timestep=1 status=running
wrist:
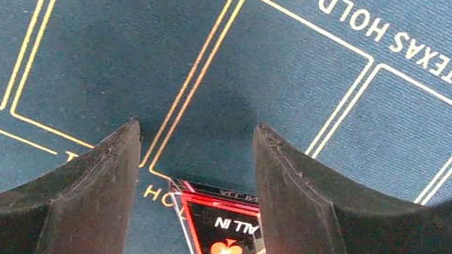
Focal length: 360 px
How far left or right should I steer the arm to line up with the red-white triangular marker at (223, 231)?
Right by 1.3cm

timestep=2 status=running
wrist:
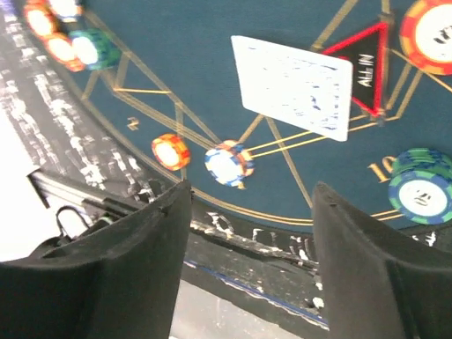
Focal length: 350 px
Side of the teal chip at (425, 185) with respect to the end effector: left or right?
Right

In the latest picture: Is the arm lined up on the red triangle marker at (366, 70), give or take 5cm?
No

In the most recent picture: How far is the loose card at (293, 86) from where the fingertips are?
11.7cm

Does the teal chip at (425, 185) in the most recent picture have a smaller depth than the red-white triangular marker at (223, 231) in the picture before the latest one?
No

